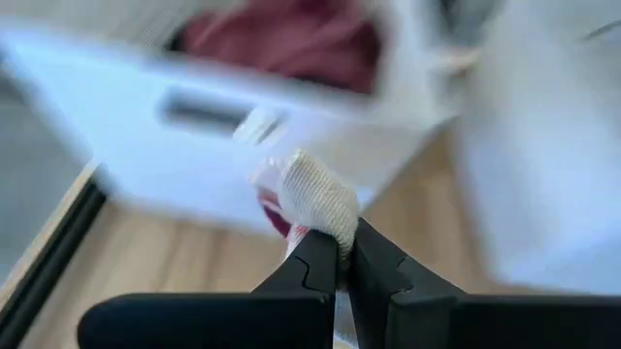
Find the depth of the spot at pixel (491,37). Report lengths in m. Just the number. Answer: 0.465
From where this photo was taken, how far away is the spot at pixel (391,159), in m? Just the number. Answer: 0.230
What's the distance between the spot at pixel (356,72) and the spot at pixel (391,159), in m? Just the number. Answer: 0.151
